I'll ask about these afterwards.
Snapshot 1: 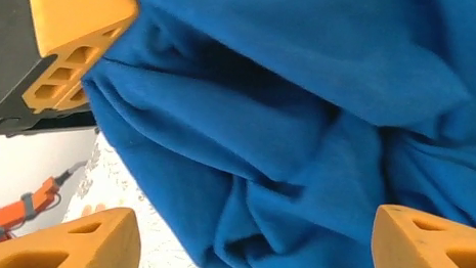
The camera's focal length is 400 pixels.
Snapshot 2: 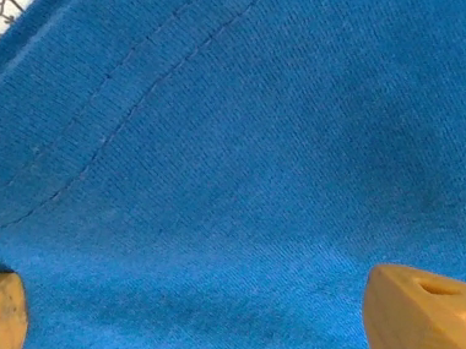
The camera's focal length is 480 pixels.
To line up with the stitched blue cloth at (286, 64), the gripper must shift right.
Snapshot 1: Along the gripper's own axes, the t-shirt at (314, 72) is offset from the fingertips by 2.4 centimetres to the right, 0.2 centimetres up and 8.2 centimetres forward.
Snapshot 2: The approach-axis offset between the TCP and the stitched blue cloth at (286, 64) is 0.6 centimetres.
